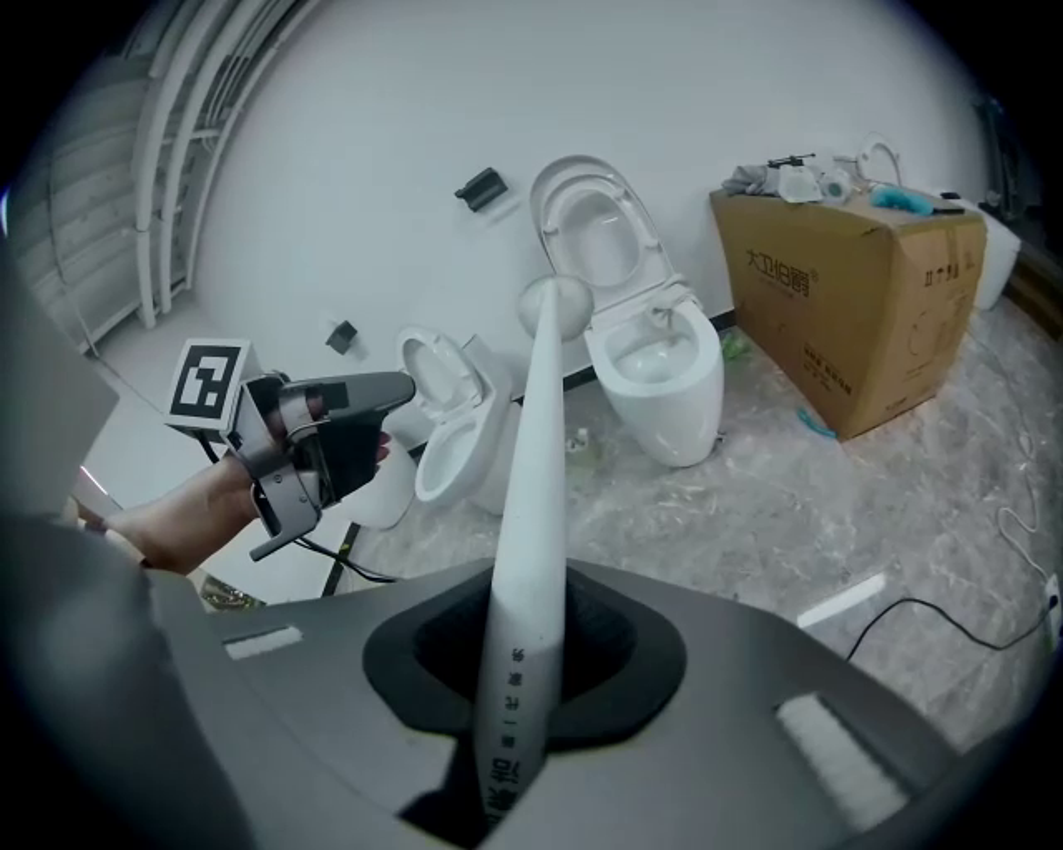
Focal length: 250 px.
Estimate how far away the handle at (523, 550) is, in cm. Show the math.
Physical size ~ 2.7 cm
Endpoints: (496, 547), (564, 555)
Apparent size = sqrt((564 - 496)**2 + (555 - 547)**2) = 68 px
Depth = focal length * physical size / apparent size = 250 * 2.7 / 68 = 9.9 cm
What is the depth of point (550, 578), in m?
0.085
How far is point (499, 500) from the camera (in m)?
1.074
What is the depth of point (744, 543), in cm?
54.7
